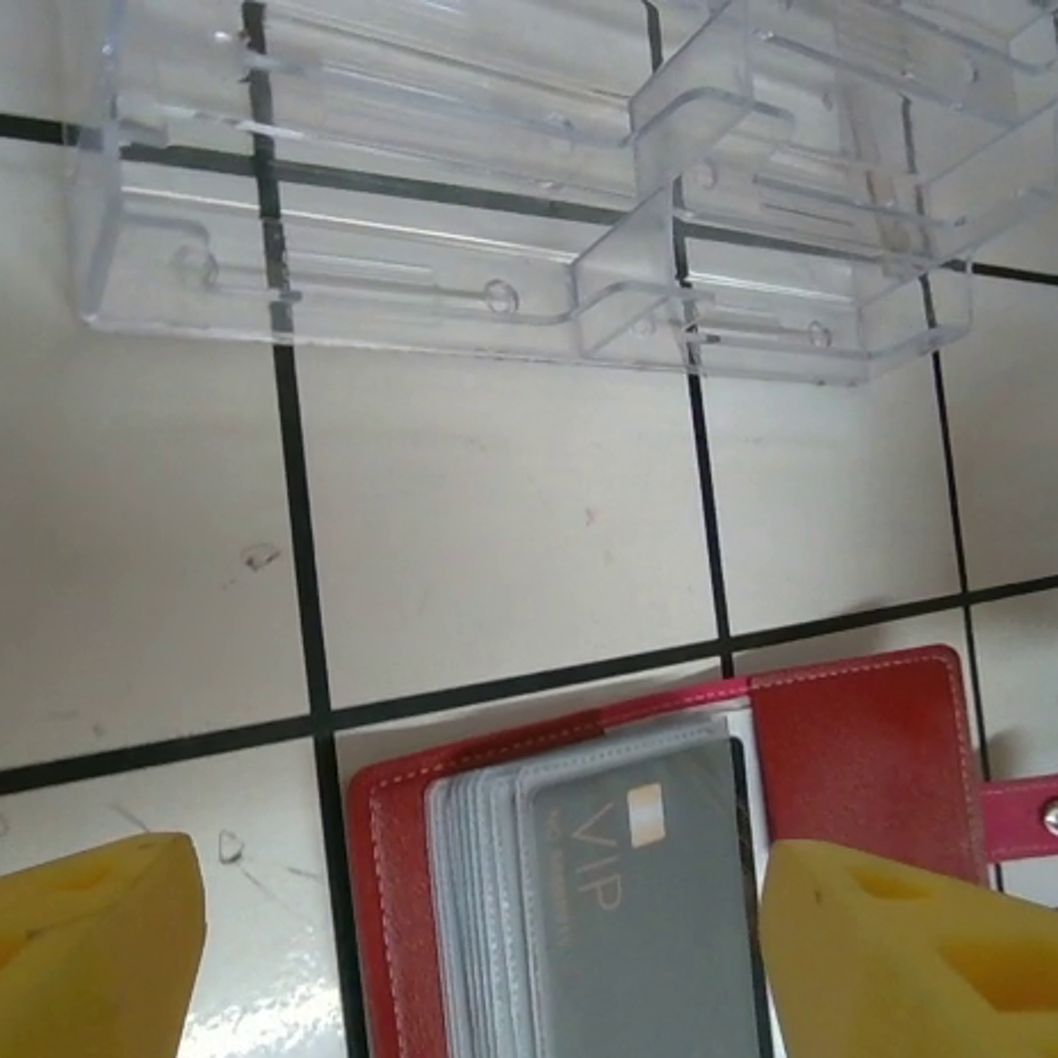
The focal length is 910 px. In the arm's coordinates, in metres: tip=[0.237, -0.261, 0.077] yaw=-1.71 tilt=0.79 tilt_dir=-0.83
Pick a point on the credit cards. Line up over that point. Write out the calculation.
Credit cards: pixel (646, 936)
Going straight down, the gripper lands at: (259, 795)
Offset right in the picture ≈ 0.075 m
Offset up in the picture ≈ -0.031 m
Picture right, in the arm's axes = (cos(yaw), sin(yaw)) = (cos(-1.71), sin(-1.71)) = (-0.139, -0.990)
Picture up, in the arm's axes = (-sin(yaw), cos(yaw)) = (0.990, -0.139)
Move = offset right * picture right + offset up * picture up = 0.075 * (-0.139, -0.990) + (-0.031) * (0.990, -0.139) = (-0.041, -0.070) m
New position = tip + move = (0.237, -0.261) + (-0.041, -0.070) = (0.196, -0.331) m
Distance to move = sqrt((-0.041)^2 + (-0.070)^2) = 0.081 m
Already lined up (within 0.02 m)? 0.081 >= 0.02, so no
